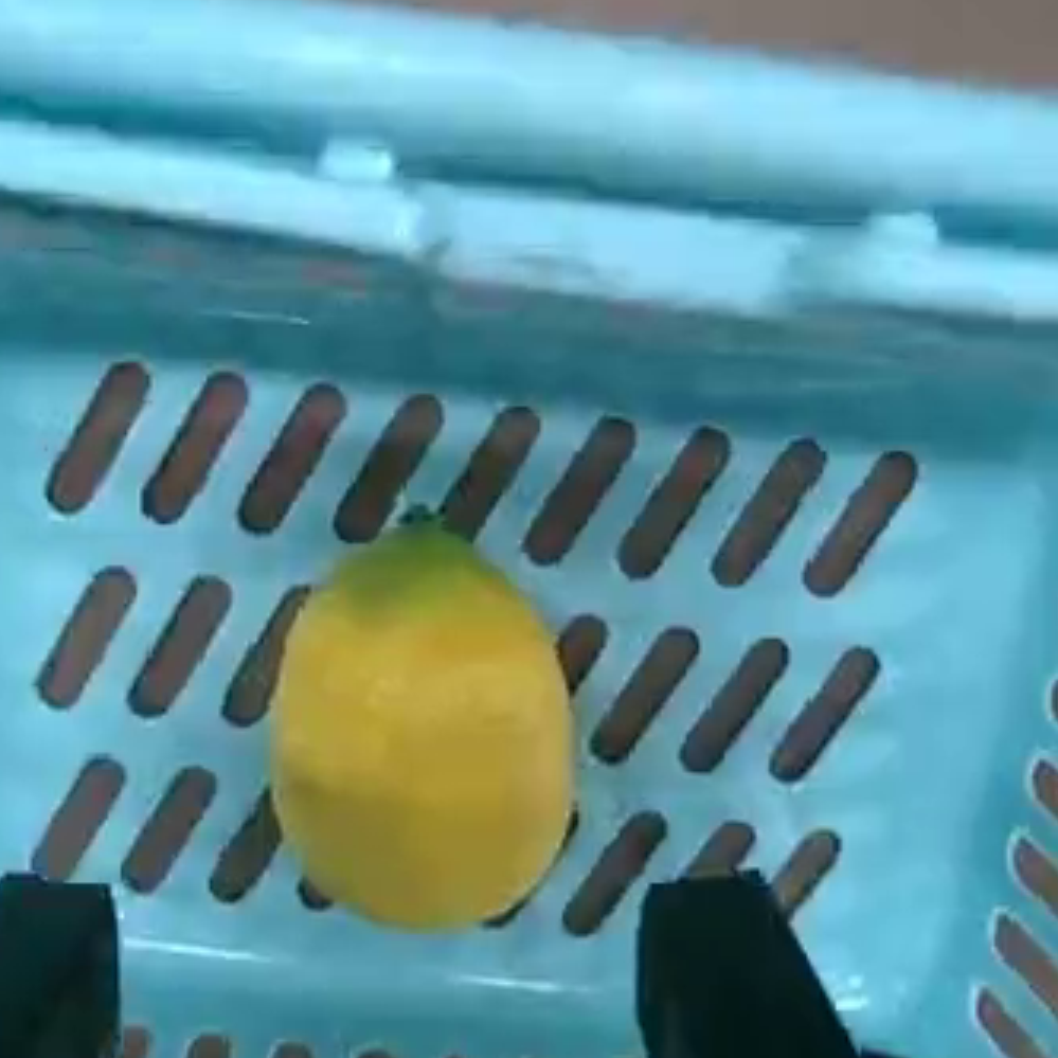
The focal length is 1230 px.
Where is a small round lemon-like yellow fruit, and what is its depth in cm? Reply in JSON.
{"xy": [420, 732], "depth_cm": 23.5}
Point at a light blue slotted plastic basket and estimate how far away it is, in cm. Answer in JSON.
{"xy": [395, 90], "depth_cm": 9.4}
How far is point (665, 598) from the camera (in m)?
0.29
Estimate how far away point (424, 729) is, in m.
0.23
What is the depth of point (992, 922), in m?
0.29
